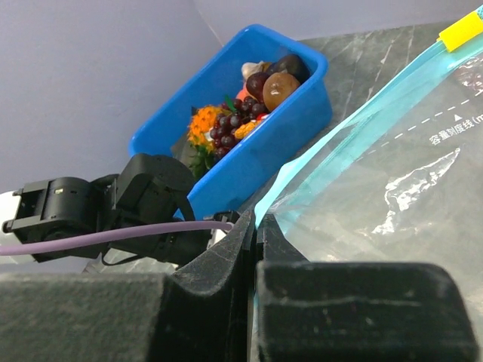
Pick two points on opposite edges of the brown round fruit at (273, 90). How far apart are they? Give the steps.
Actual size: about 6.7 cm
Endpoints: (263, 101), (291, 74)
Size in the image = sqrt((291 - 263)^2 + (101 - 74)^2) = 39 px
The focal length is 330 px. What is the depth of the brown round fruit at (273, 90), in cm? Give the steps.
Depth = focal length * actual size / size in the image = 330 * 6.7 / 39 = 56.7 cm
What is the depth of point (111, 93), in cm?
76.6
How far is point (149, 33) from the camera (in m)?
0.815
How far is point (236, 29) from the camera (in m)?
0.900
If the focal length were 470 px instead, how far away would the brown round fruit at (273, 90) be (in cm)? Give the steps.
Depth = focal length * actual size / size in the image = 470 * 6.7 / 39 = 80.7 cm
